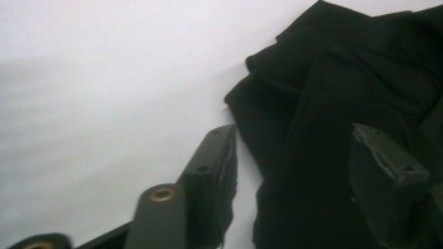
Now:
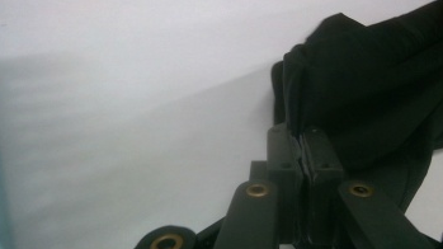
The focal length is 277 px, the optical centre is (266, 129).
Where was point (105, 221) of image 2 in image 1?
[76, 233]
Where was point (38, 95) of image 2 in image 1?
[12, 102]
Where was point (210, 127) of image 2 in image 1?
[192, 128]
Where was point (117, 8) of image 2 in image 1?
[100, 8]
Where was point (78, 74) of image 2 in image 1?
[55, 78]
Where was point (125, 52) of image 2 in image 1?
[105, 53]
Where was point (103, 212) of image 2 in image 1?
[73, 223]
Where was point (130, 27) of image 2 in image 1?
[112, 27]
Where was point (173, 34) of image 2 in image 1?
[157, 32]
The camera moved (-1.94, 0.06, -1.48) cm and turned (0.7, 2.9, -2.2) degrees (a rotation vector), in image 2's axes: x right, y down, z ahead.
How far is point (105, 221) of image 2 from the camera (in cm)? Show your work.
Same point in image 1: (76, 233)
Lens distortion: small
Corrected for the turn = (76, 233) rotated by (-0.7, -2.9, 2.2) degrees = (50, 233)
Shift in x = 50 - 105 = -55 px
Pixels from centre = 50 - 266 = -216 px
Depth = (focal length * move right - pixels from centre * move ahead) / shift = (277 * (-1.94) - (-216) * (-1.48)) / (-55) = (-537.38 - 319.68) / (-55) = -857.06 / (-55) = 15.6 cm
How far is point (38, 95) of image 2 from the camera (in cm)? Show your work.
Same point in image 1: (12, 102)
Lens distortion: small
Corrected for the turn = (12, 102) rotated by (-0.7, -2.9, 2.2) degrees = (-13, 94)
Shift in x = -13 - 38 = -51 px
Pixels from centre = -13 - 266 = -279 px
Depth = (focal length * move right - pixels from centre * move ahead) / shift = (277 * (-1.94) - (-279) * (-1.48)) / (-51) = (-537.38 - 412.92) / (-51) = -950.3 / (-51) = 18.6 cm
